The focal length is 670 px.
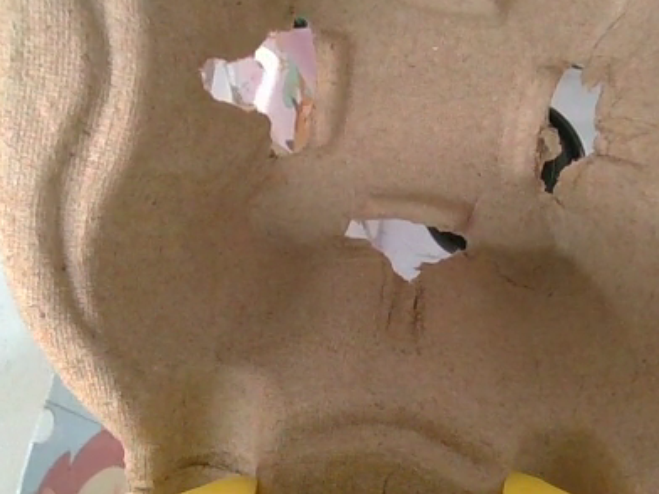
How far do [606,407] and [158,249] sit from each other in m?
0.067

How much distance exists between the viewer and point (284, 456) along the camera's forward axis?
88 mm

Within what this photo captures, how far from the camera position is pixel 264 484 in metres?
0.088

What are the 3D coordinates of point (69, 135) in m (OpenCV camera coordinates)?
(-0.031, -0.013, 0.081)

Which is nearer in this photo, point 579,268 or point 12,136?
point 12,136

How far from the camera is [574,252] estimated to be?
0.105 m

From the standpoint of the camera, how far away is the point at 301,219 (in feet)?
0.369

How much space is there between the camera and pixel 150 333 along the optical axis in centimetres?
9.3

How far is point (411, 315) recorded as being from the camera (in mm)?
103

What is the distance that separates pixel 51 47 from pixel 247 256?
0.138 feet

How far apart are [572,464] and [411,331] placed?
0.029 m

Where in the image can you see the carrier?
(421, 101)

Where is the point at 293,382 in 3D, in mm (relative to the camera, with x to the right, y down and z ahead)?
(-5, 19, 92)

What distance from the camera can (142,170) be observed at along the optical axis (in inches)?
3.41

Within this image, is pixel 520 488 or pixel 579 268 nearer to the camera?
pixel 520 488

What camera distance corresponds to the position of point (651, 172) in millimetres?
91

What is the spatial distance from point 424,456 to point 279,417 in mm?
20
